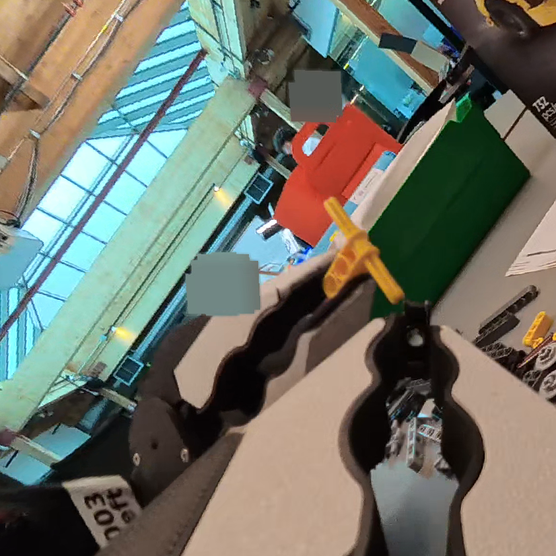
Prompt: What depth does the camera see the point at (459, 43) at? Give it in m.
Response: 2.766

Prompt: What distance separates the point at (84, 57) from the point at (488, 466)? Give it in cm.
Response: 570.6

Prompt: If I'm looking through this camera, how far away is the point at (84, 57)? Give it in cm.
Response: 534.0

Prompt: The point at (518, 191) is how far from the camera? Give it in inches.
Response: 21.4

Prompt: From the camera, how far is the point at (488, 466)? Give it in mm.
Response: 77

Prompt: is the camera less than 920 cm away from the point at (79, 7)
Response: Yes

